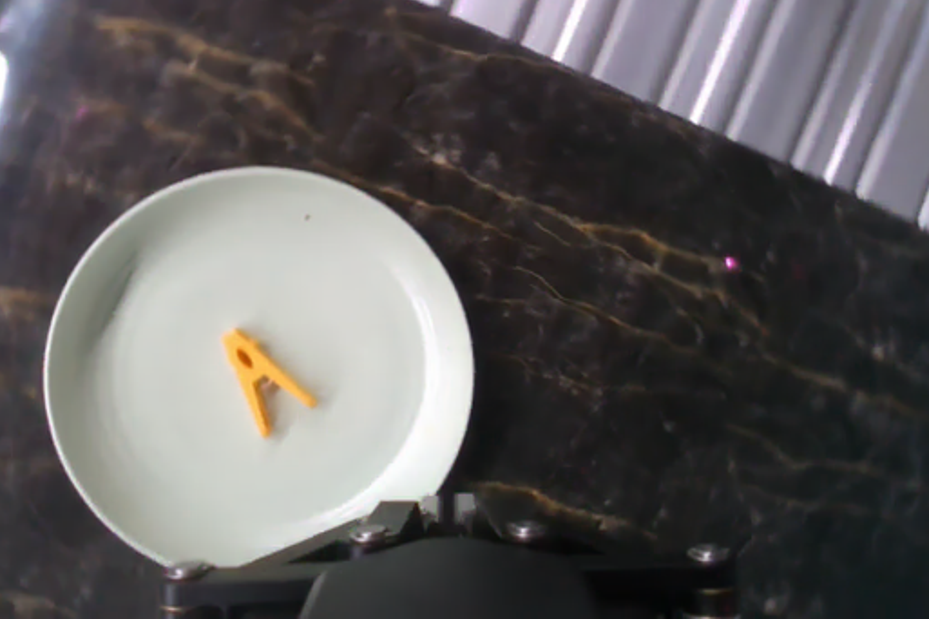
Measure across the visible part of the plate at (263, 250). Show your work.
Real size ≈ 19.5 cm
Edge pixels: (52, 432), (451, 284)
Apparent size = √((451 - 52)² + (432 - 284)²) = 426 px
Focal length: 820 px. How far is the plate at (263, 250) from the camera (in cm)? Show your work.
Depth = focal length · real size / apparent size = 820 · 19.5 / 426 = 37.5 cm
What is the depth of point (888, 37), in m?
0.443
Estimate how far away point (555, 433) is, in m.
0.429
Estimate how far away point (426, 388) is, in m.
0.413
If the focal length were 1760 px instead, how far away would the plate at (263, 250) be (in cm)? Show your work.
Depth = focal length · real size / apparent size = 1760 · 19.5 / 426 = 80.6 cm
